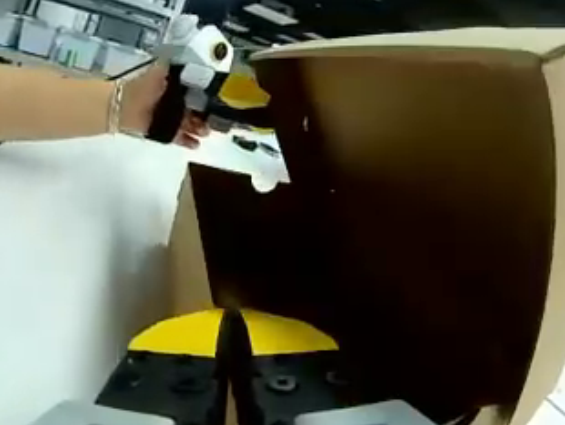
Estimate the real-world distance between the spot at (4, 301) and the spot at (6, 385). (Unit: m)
Approximately 0.073 metres.
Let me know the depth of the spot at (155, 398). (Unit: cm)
The camera is 6.9 centimetres from the spot at (155, 398).
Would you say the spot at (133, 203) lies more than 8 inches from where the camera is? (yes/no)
Yes
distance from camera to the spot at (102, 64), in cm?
Approximately 228.3 centimetres.
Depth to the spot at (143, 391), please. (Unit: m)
Depth: 0.071 metres.
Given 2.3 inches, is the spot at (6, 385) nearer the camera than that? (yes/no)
No
